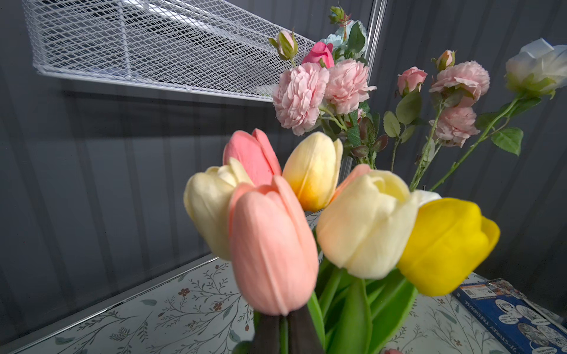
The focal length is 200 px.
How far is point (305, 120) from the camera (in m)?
0.233
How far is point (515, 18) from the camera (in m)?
0.457
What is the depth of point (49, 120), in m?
0.263
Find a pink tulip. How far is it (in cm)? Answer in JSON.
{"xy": [249, 148], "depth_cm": 12.0}
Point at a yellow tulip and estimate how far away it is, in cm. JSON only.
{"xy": [453, 239], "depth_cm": 8.4}
